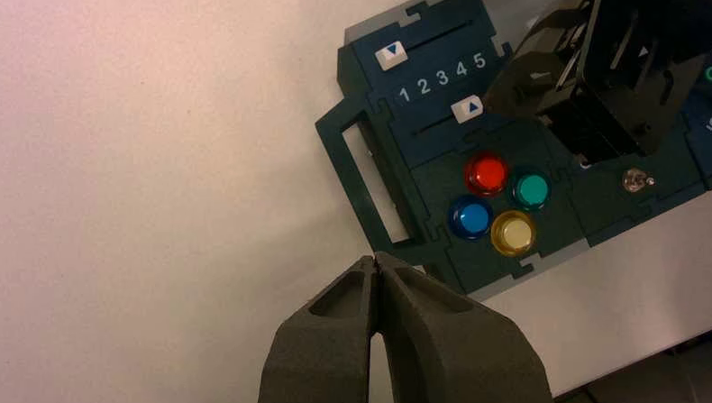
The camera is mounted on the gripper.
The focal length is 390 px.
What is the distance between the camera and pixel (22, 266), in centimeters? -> 34.8 cm
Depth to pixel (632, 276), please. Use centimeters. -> 38.1 cm
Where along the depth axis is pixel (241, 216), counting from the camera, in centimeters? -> 35.9 cm
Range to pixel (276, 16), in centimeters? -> 35.7 cm
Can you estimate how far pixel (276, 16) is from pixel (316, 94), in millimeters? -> 80 mm
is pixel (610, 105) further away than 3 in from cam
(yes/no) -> yes
